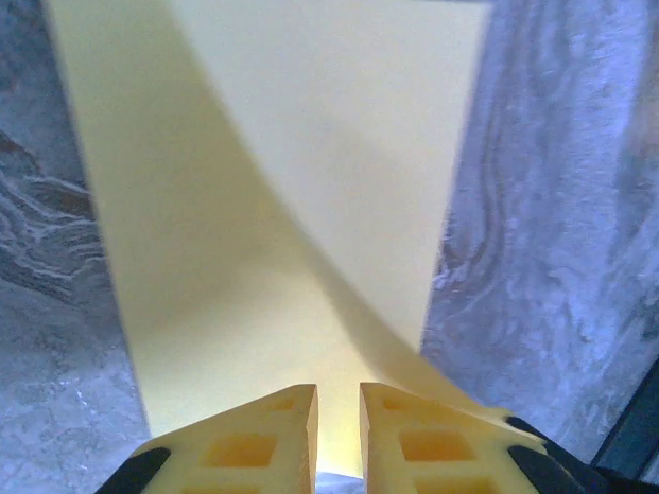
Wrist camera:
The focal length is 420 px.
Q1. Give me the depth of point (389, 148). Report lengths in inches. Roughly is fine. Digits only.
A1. 4

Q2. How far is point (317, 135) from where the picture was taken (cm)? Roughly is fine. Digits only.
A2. 10

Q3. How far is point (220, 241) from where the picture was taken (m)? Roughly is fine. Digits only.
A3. 0.10

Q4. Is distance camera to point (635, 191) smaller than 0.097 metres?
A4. nope

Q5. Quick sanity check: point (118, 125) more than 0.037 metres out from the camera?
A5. yep

